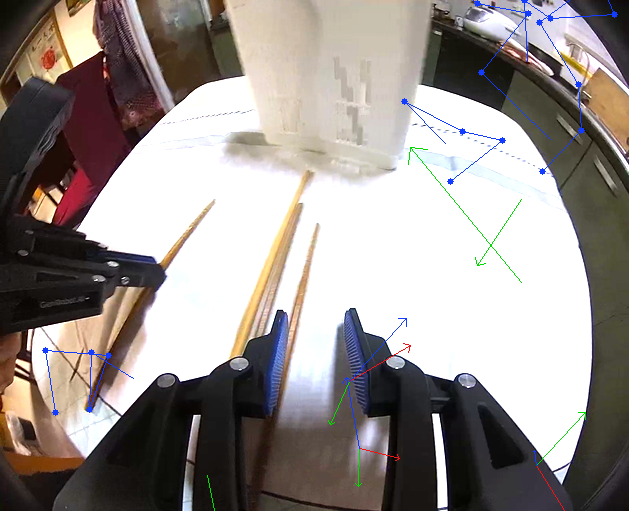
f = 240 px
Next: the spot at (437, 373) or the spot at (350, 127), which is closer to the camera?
the spot at (437, 373)
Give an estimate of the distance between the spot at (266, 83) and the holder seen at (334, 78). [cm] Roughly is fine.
6 centimeters
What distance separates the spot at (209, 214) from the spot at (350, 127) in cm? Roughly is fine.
13 centimeters
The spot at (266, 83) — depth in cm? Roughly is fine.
15 centimeters
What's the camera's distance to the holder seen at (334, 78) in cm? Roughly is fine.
13 centimeters
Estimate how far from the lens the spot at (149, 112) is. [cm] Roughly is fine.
82 centimeters
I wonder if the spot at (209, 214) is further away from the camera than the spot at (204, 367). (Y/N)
Y
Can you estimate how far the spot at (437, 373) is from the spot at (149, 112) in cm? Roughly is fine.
137 centimeters
